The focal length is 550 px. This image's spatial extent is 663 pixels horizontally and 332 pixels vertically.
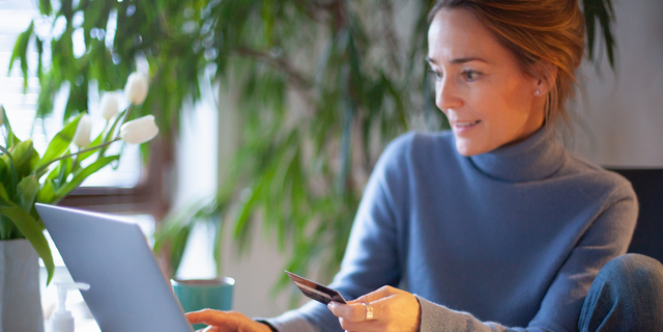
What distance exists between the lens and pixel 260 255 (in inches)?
92.4

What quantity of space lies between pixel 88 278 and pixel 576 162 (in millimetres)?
892

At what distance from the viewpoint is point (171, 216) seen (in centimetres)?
172

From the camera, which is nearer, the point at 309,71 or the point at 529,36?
the point at 529,36

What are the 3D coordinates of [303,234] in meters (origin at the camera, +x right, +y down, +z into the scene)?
(-0.08, 0.20, 1.61)

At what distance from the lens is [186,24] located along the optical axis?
1.52 metres

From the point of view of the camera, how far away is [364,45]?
4.58 feet

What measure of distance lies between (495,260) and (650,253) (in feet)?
0.97

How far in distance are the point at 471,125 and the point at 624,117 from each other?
56 cm

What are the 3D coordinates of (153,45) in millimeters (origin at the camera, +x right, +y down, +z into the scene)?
(-430, -292, 1324)

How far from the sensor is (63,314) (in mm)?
697

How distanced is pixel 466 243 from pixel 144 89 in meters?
0.65

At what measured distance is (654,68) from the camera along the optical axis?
123cm

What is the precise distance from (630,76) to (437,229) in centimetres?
63

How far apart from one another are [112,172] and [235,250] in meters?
0.57

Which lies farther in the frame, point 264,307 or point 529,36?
point 264,307

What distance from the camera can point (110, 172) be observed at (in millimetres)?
2121

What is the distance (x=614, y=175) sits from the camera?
3.39 feet

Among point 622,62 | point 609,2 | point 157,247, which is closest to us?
point 609,2

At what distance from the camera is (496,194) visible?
107cm

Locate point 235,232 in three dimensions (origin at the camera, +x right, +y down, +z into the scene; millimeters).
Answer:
(-284, 198, 1623)

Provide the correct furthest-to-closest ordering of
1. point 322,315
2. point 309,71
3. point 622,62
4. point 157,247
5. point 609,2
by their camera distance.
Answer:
point 309,71 > point 157,247 > point 622,62 > point 609,2 > point 322,315

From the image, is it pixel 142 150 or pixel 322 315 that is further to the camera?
pixel 142 150
